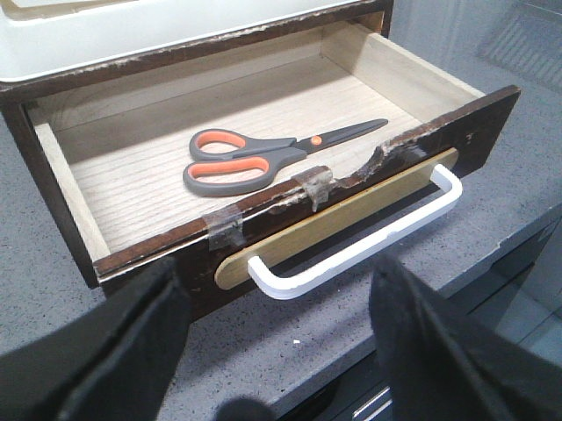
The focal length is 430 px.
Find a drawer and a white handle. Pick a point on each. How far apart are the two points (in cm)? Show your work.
Drawer: at (111, 138), depth: about 37.8 cm
White handle: at (282, 288), depth: about 23.5 cm
Difference in the image plane: about 17.9 cm
Depth difference = 37.8 - 23.5 = 14.3 cm
Distance = sqrt(difference in the image plane^2 + depth difference^2) = sqrt(17.9^2 + 14.3^2) = 22.9 cm
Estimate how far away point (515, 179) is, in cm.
52.0
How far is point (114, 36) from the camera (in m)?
0.296
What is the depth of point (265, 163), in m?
0.349
